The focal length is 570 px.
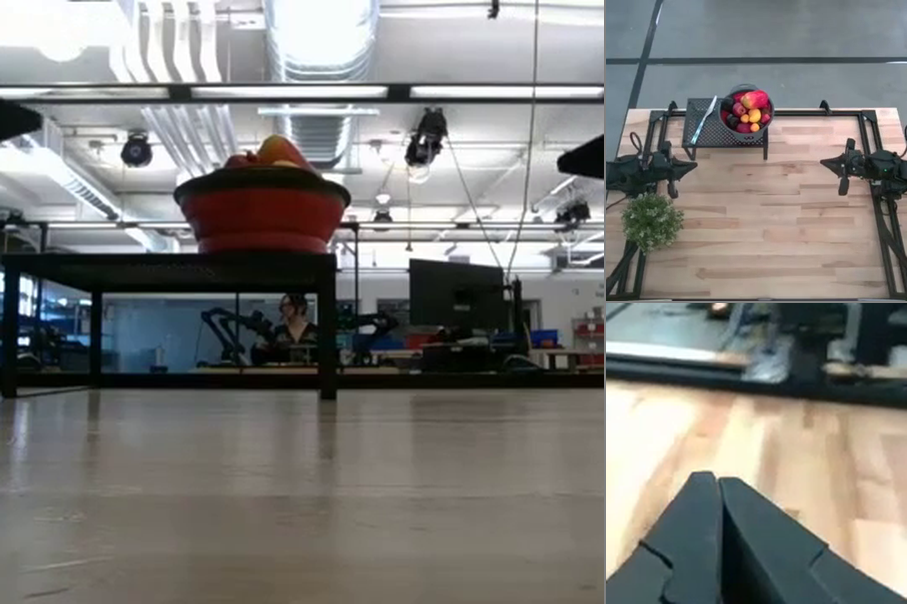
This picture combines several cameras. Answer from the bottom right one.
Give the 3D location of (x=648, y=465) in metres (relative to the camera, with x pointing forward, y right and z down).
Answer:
(0.480, -0.093, 0.010)

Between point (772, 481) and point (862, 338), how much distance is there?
1.161 ft

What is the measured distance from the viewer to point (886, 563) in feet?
1.38

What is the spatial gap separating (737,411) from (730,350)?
0.400ft

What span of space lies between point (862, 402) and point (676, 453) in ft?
0.77

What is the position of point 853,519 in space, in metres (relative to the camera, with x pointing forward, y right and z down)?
(0.457, 0.073, 0.050)

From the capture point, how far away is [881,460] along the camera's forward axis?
54.0 centimetres

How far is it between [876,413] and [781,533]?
1.813 ft

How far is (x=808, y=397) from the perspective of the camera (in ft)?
2.07

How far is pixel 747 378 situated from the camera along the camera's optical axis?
621 mm

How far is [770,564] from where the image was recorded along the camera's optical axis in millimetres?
73

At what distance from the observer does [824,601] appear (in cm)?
6.5

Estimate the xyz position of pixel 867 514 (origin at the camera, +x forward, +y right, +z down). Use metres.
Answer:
(0.466, 0.085, 0.046)

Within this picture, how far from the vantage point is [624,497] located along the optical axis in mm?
440

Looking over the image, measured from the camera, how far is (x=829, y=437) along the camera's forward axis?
22.19 inches

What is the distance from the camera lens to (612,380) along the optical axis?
0.62 metres
